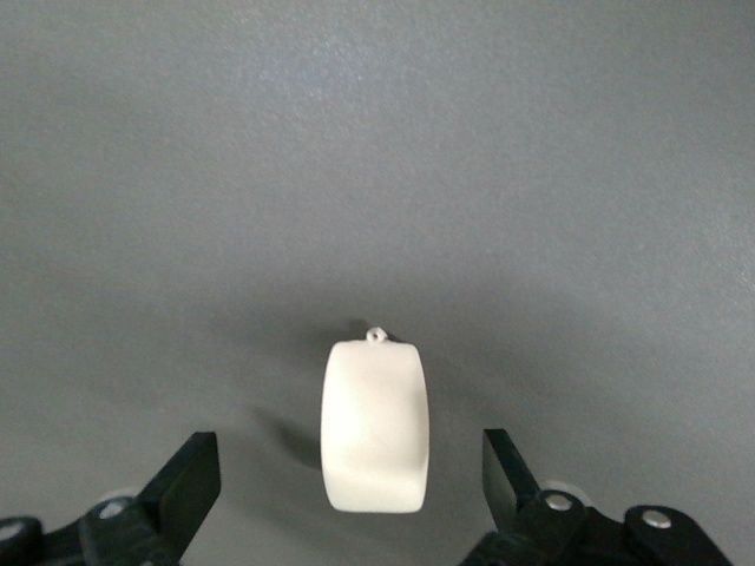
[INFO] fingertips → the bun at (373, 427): 1 in
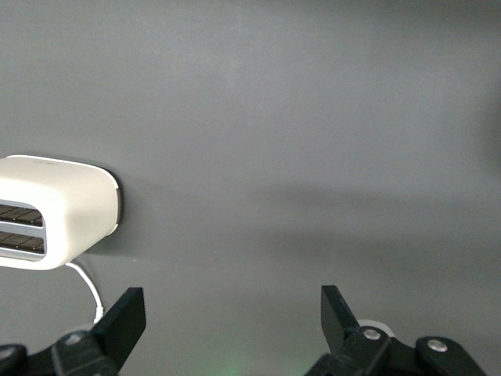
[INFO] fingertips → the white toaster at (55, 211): 14 in
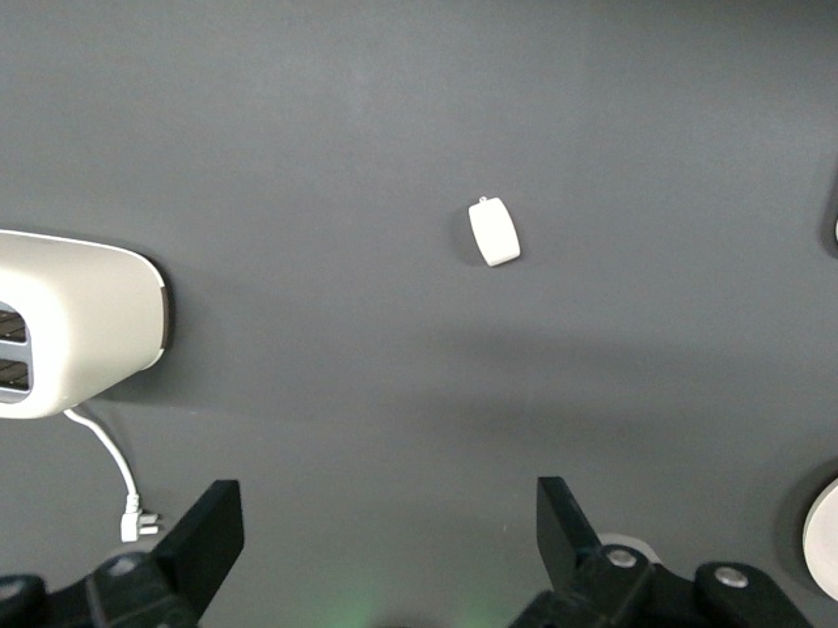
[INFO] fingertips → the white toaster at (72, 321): 15 in
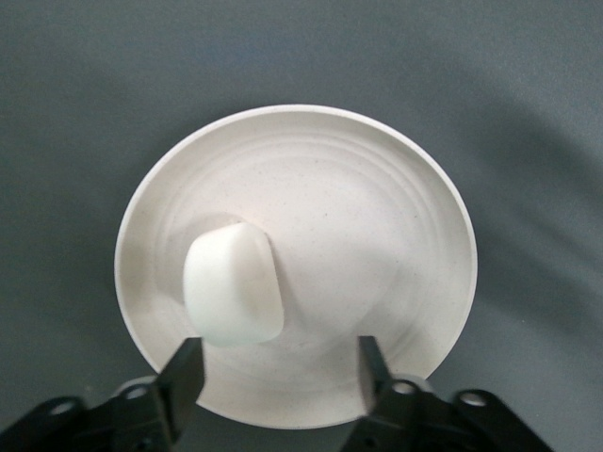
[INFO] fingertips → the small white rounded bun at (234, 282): 2 in
